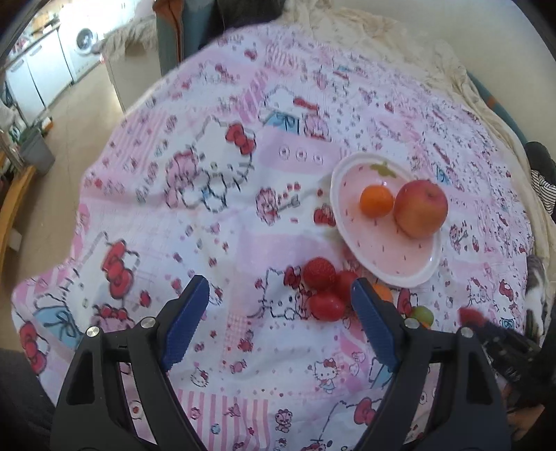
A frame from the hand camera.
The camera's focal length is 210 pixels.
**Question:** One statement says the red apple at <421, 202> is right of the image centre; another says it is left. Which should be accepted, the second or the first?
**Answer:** the first

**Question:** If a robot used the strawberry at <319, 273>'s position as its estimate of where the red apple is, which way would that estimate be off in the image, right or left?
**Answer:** left

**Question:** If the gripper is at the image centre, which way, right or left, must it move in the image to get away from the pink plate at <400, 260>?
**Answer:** left

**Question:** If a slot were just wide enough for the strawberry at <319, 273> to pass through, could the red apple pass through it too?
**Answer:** no

